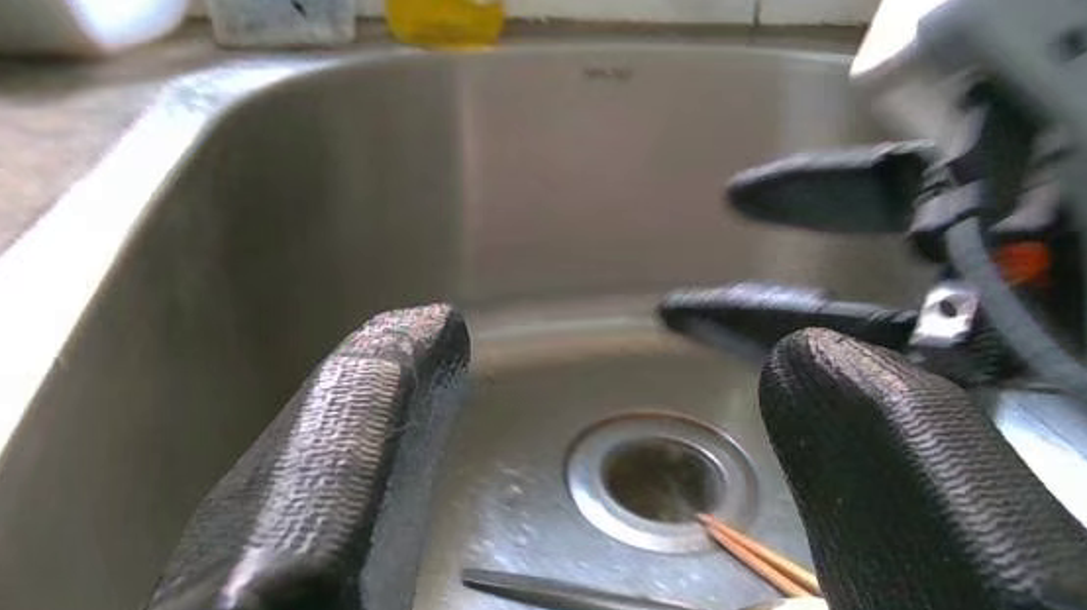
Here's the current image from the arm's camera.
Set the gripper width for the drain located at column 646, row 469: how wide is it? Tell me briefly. Close to 10.3cm.
